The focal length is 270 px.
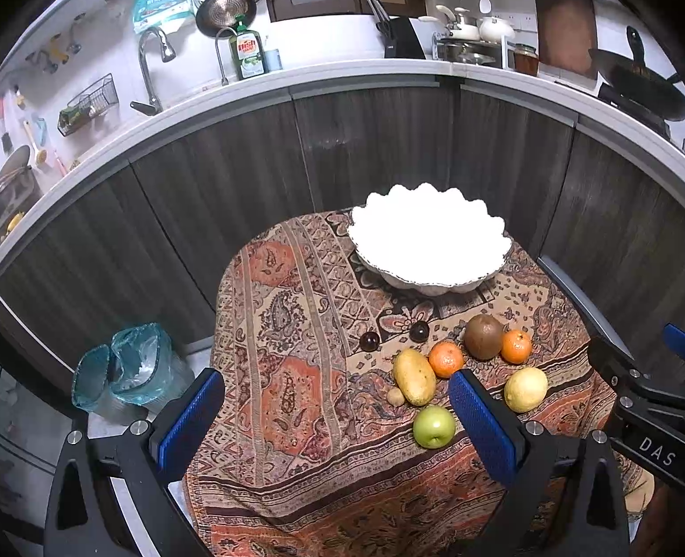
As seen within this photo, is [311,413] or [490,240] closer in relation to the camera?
[311,413]

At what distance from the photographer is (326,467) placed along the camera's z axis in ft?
0.83

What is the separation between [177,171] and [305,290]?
1.378 ft

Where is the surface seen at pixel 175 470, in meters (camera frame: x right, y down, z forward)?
(-0.052, 0.059, 0.056)

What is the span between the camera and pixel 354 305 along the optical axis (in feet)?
1.37

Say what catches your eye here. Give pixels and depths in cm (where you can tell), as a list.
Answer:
- brown kiwi (483, 337): 29.8 cm
- yellow mango (413, 377): 28.9 cm
- teal bag (132, 368): 67.4 cm
- sink tap (144, 68)
- patterned cloth (295, 346): 37.6 cm
- lemon (525, 389): 24.3 cm

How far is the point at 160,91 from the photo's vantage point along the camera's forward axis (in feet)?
2.21

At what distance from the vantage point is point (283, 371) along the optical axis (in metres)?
0.34

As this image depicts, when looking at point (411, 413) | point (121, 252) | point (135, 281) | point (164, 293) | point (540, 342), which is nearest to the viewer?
point (411, 413)

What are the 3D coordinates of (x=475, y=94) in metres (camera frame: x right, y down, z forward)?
(0.337, -0.470, 0.508)

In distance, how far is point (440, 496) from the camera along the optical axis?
210 mm

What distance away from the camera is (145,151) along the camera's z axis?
437mm

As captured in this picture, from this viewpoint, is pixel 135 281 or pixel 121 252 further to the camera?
pixel 135 281

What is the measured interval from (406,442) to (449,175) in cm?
77.6

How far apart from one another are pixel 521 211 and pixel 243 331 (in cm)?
65.7

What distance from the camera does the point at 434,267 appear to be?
452 millimetres

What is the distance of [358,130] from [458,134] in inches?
11.82

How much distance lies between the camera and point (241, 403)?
0.32 m
